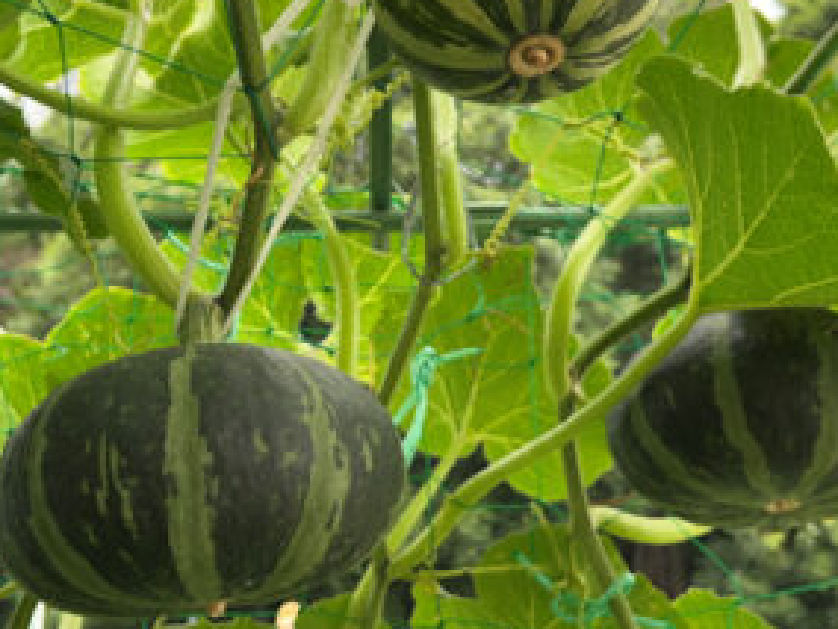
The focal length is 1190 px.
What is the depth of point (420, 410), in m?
0.857
